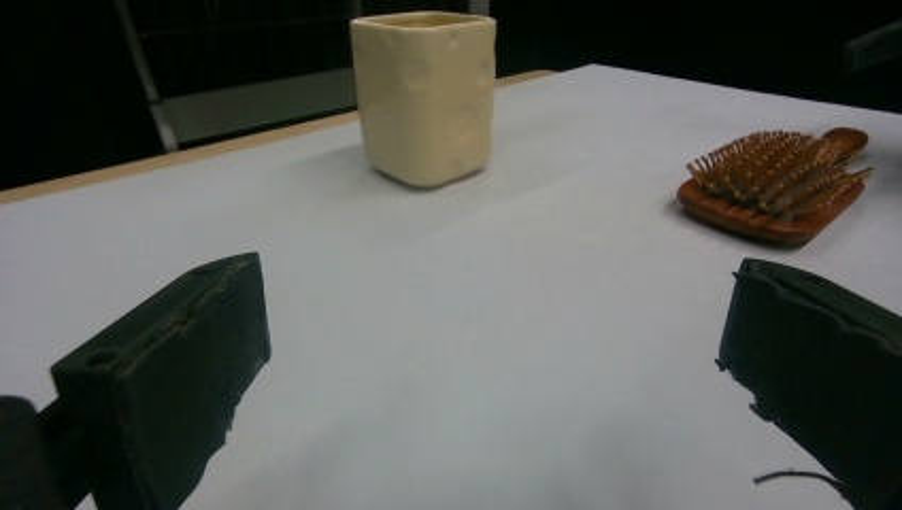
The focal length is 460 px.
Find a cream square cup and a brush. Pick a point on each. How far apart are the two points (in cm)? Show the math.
Cream square cup: pixel (426, 96), depth ~ 30.1 cm
Brush: pixel (777, 181), depth ~ 28.4 cm
Gap across the image ~ 22.7 cm
Depth gap = 30.1 - 28.4 = 1.7 cm
Total distance = sqrt(gap across the image**2 + depth gap**2) = sqrt(22.7**2 + 1.7**2) = 22.8 cm
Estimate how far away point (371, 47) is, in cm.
30.6
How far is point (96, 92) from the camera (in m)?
1.35
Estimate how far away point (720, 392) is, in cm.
18.4
